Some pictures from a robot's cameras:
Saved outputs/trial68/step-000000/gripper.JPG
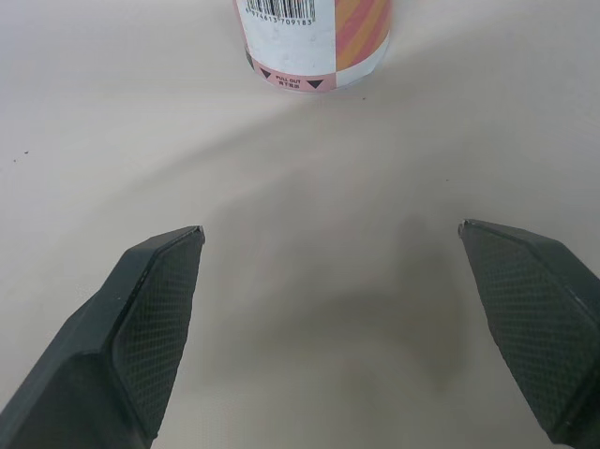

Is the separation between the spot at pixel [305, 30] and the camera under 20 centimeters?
yes
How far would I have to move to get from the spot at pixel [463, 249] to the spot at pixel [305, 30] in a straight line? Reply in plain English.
About 9.3 centimeters, straight-line.
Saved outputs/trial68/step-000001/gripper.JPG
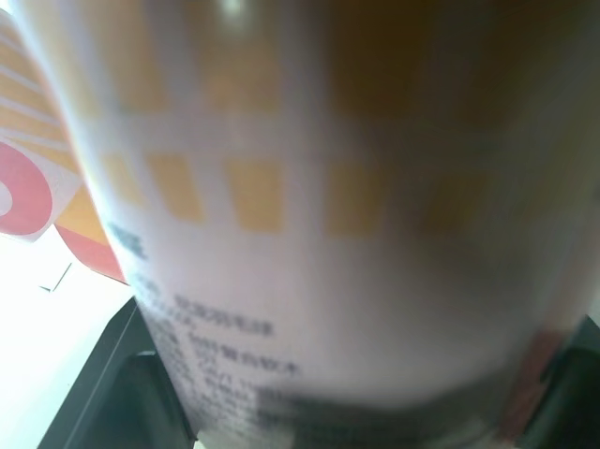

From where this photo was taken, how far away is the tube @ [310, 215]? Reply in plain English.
4.5 centimeters, roughly.
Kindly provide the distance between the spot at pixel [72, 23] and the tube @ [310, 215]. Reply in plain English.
roughly 3.6 centimeters
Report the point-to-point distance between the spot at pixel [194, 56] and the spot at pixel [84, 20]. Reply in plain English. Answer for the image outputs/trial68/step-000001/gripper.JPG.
~1.4 centimeters
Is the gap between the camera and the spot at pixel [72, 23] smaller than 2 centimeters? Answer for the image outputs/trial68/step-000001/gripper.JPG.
no
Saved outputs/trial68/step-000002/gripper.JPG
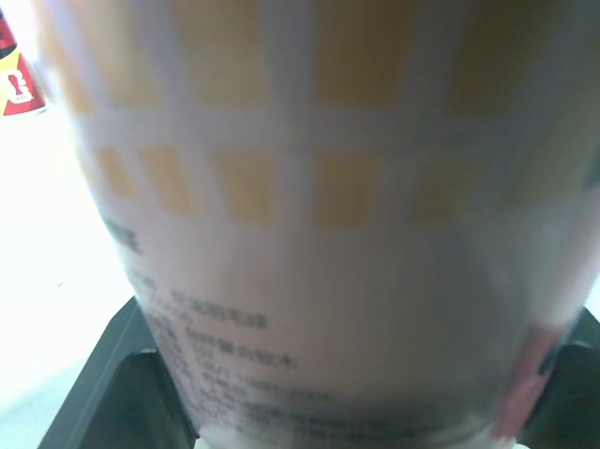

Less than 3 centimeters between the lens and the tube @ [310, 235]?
no
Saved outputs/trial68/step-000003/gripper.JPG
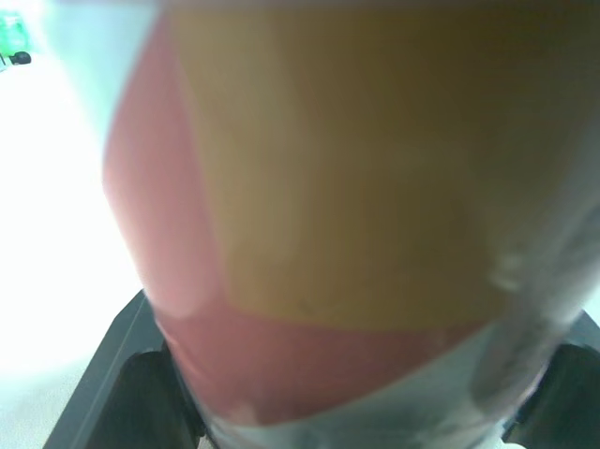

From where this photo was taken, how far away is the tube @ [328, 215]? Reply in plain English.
Estimated at 4.7 centimeters.
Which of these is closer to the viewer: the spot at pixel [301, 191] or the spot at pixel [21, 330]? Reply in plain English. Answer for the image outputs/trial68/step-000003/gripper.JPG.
The spot at pixel [301, 191] is closer.
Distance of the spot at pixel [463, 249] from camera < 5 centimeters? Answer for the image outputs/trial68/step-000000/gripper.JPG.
no
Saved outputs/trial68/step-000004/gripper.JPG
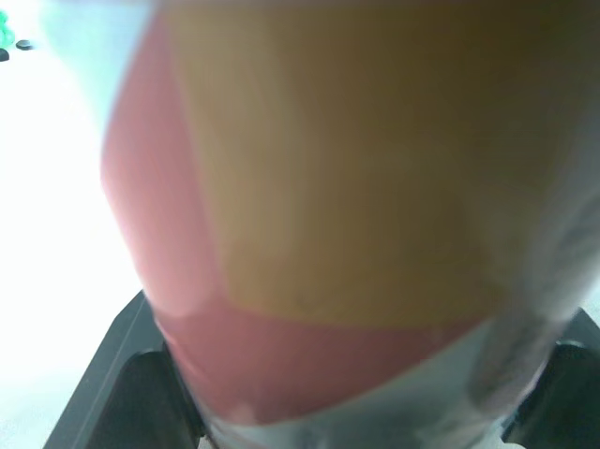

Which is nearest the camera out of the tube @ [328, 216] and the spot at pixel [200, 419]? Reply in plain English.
The tube @ [328, 216], it seems.
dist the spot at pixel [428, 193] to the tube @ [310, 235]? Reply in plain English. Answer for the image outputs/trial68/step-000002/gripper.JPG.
I'd say 1.4 centimeters.
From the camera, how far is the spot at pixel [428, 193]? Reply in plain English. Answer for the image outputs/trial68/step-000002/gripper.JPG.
The depth is 4.0 centimeters.
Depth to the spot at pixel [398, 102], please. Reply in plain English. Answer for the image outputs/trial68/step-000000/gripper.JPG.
Estimated at 15.0 centimeters.
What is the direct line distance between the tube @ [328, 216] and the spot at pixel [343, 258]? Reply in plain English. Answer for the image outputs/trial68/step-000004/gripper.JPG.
approx 0.5 centimeters
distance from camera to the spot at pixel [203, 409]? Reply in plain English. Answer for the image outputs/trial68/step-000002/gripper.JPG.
Approximately 6.0 centimeters.
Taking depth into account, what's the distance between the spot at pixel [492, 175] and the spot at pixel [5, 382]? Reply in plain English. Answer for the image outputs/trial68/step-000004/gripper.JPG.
roughly 13.2 centimeters
